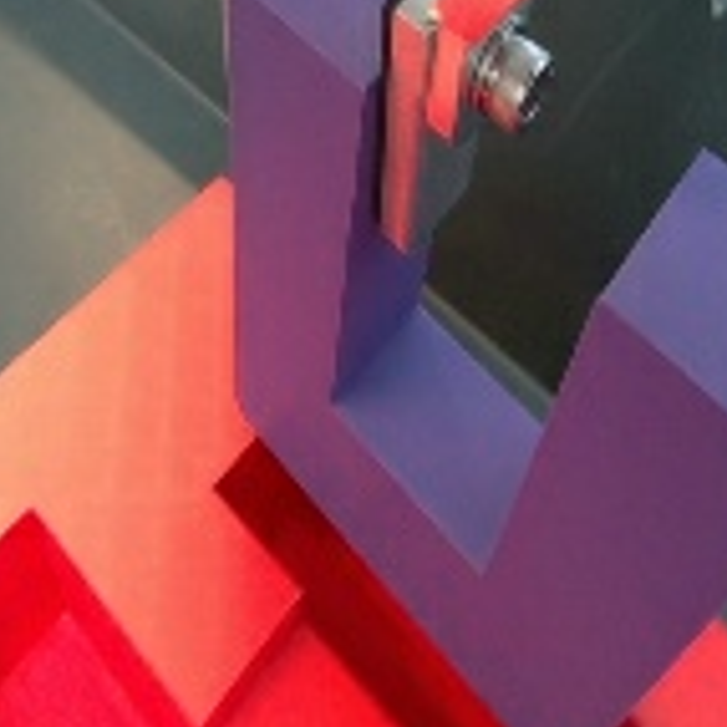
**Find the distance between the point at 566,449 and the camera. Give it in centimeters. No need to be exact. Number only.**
13

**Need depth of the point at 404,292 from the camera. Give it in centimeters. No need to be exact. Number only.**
18

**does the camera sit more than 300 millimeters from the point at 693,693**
nope

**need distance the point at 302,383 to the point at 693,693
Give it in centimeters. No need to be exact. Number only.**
10

